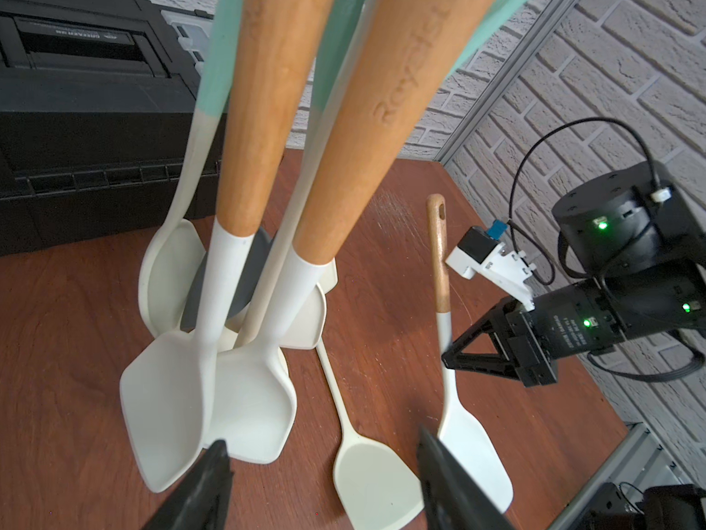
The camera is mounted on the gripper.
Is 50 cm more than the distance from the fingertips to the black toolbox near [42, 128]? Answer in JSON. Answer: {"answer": true}
